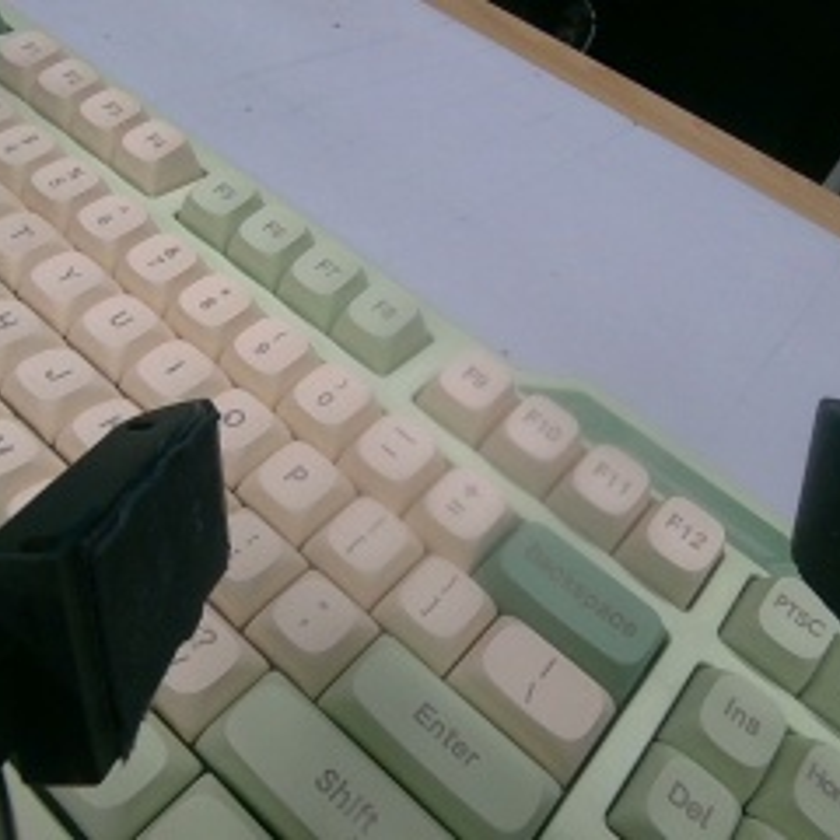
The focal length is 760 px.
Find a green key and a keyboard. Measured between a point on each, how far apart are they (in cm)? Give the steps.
Green key: at (547, 586), depth ≈ 14.7 cm
Keyboard: at (519, 649), depth ≈ 13.9 cm
Gap across the image ≈ 1.1 cm
Depth gap = 14.7 - 13.9 = 0.8 cm
Distance = √(gap across the image² + depth gap²) = √(1.1² + 0.8²) = 1.4 cm
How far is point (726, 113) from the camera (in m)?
1.592
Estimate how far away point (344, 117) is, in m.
0.318
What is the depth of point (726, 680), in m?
0.140
